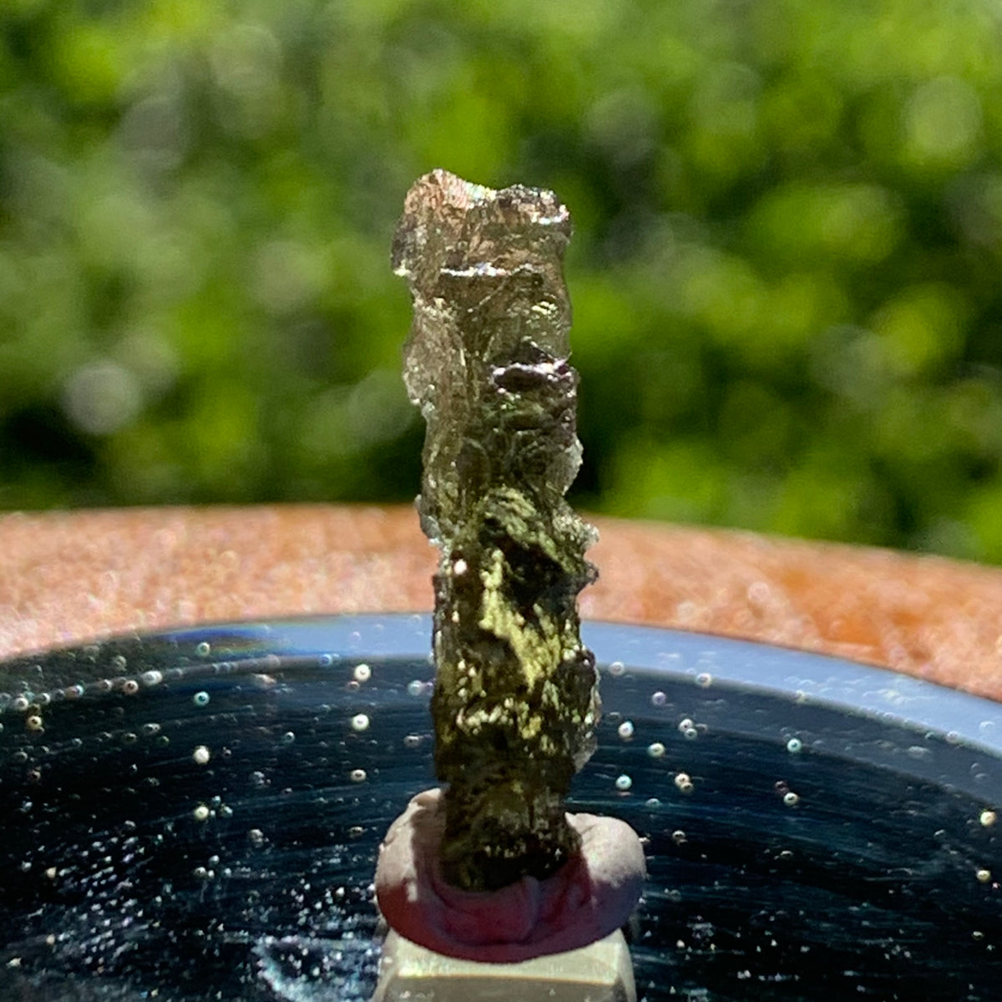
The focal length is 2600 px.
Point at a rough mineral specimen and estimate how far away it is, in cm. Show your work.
Location: (498, 521)
Opposite edges: (478, 185), (518, 877)
Size in the image = √((518 − 478)² + (877 − 185)²) = 693 px
Real size ≈ 2.2 cm
Depth = focal length × real size ÷ size in the image = 2600 × 2.2 ÷ 693 = 8.3 cm
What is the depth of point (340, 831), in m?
0.10
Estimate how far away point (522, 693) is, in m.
0.08
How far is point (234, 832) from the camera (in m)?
0.10
